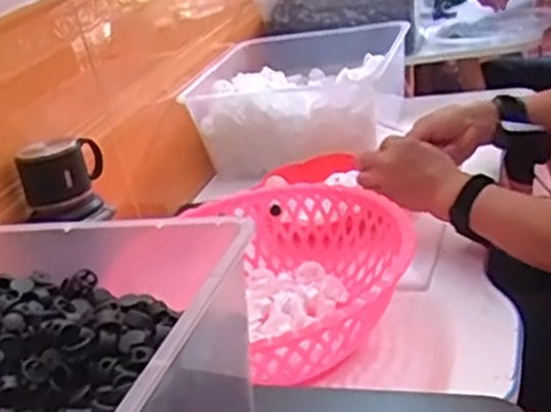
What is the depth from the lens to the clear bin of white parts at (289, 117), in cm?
119.8
